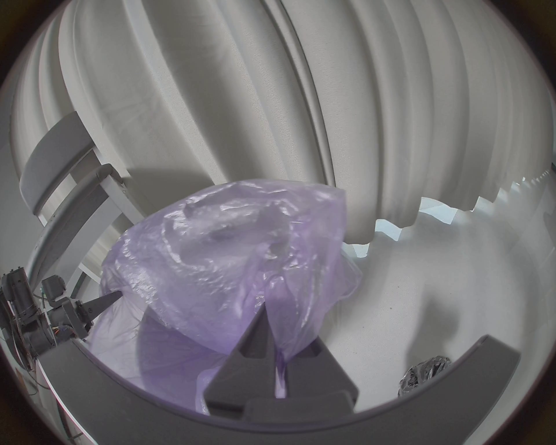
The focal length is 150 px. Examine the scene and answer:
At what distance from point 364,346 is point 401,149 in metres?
0.409

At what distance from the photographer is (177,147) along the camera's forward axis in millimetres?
285

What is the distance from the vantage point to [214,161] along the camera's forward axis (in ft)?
0.775

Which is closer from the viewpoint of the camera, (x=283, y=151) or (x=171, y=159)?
(x=283, y=151)

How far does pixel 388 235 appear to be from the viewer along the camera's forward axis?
373 millimetres

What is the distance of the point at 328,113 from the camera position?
189mm

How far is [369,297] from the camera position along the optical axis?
285 mm

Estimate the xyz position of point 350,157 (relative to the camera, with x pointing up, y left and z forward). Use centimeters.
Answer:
(11.0, -12.5, 22.6)

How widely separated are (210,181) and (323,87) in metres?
0.321

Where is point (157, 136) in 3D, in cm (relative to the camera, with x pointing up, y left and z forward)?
(19.2, 26.8, 25.0)

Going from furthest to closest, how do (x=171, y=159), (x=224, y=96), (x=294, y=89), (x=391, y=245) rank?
(x=391, y=245) > (x=171, y=159) > (x=224, y=96) > (x=294, y=89)

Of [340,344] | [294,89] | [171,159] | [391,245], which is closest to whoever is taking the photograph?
[294,89]

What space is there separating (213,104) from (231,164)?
0.358 feet

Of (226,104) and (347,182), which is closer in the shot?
(226,104)

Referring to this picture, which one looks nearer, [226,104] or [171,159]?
[226,104]

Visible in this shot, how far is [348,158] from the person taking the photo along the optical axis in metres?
0.228

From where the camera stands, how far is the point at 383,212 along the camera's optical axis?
1.239ft

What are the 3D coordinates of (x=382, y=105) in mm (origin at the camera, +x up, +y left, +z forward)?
(230, -208, 208)

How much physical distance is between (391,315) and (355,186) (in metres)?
0.283

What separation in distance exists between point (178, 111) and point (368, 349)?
1.806ft

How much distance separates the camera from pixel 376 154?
0.216 m

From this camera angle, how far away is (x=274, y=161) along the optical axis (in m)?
0.269

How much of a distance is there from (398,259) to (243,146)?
44.6 cm
